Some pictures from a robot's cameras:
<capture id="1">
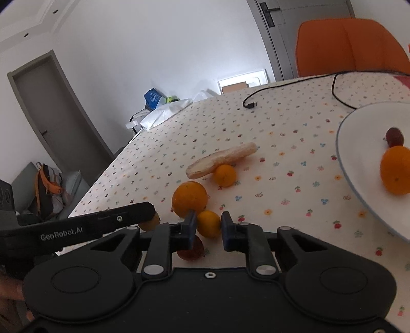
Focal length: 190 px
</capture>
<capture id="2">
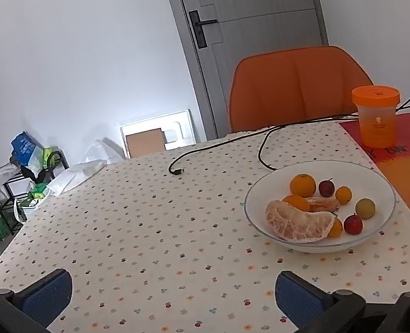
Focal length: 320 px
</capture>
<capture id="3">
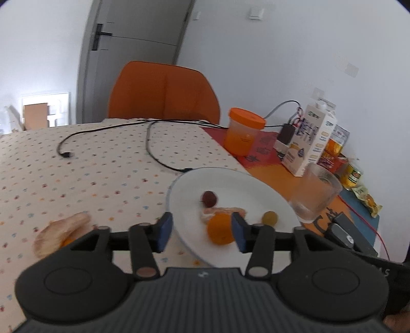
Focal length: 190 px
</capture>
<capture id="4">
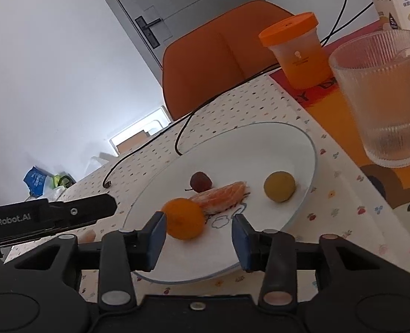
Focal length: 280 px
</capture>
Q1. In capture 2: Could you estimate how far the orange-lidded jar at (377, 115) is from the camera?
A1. 53.8 cm

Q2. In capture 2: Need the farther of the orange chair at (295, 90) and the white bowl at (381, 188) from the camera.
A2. The orange chair

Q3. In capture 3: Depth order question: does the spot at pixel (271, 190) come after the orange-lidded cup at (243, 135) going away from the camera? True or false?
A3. False

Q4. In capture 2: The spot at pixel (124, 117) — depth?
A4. 200.1 cm

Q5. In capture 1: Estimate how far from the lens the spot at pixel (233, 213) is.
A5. 18.4 cm

